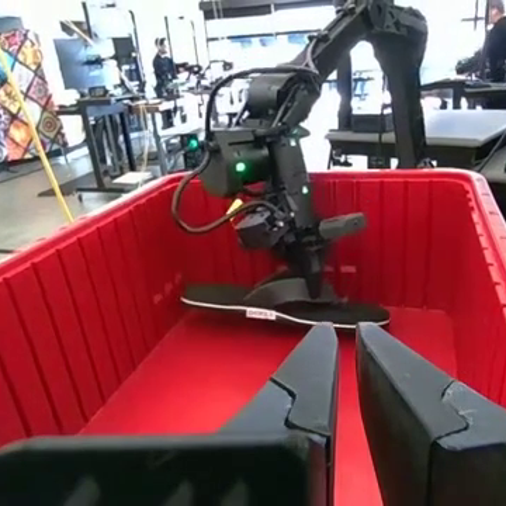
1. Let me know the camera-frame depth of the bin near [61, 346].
The bin near [61, 346] sits about 43.8 cm away.
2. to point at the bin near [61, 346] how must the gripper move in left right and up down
Move 24.6 cm to the left and 17.5 cm down to align with the bin near [61, 346].
